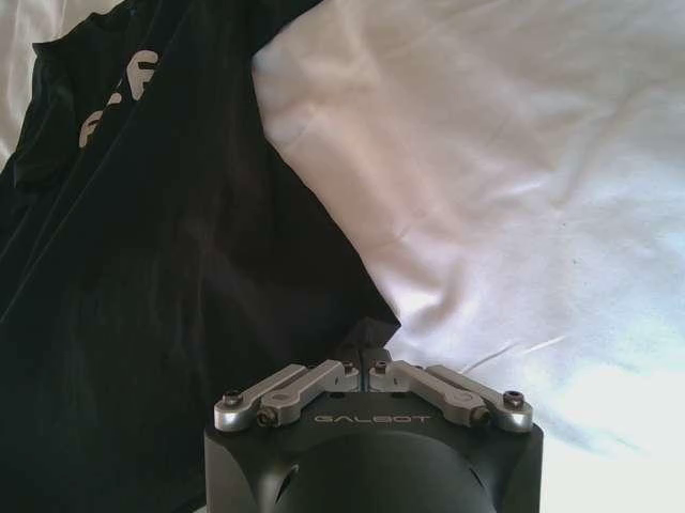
<question>From this vantage point, how far off is point (x=376, y=99) in centimetres? Format: JSON</question>
<answer>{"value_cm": 29.6}</answer>
<question>how far away is the shirt seen at (x=162, y=268) from the camera in this shot
Use centimetres. Format: JSON</question>
<answer>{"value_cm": 33.2}</answer>
<question>the depth at point (x=481, y=215) in centimetres? Format: JSON</question>
<answer>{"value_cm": 24.1}</answer>
<question>Given 40 centimetres, is point (x=543, y=327) nearer the camera than that? Format: JSON</question>
<answer>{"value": true}</answer>
<question>Which is the more faraway one, point (x=89, y=252) or point (x=622, y=302)? Format: JSON</question>
<answer>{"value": "point (x=89, y=252)"}</answer>
<question>How much distance lies between point (x=376, y=99) and the shirt seen at (x=162, y=268), point to point in centimetres? Format: JSON</question>
<answer>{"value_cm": 20.9}</answer>
